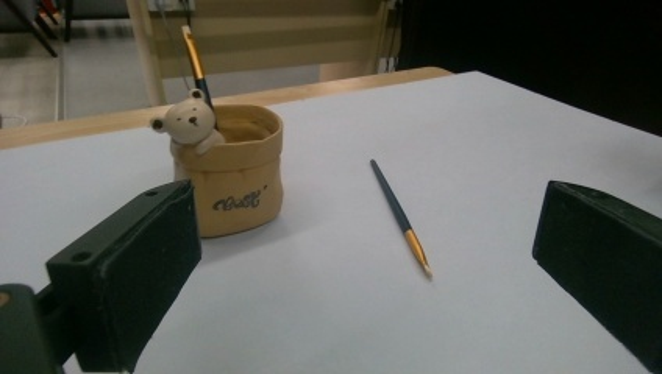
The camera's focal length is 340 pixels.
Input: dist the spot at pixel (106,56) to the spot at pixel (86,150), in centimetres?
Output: That's roughly 300.1 cm.
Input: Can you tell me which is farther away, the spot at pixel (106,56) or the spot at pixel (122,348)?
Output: That's the spot at pixel (106,56).
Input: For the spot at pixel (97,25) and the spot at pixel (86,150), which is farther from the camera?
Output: The spot at pixel (97,25) is further.
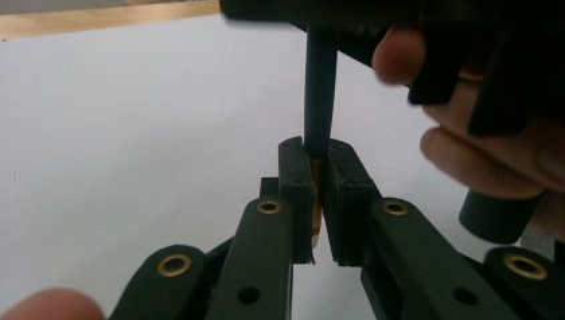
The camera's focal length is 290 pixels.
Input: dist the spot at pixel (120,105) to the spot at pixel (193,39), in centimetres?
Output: That's roughly 17.3 cm.
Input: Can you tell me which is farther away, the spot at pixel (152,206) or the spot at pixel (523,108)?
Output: That's the spot at pixel (152,206).
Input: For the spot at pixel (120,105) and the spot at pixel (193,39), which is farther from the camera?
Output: The spot at pixel (193,39) is further.
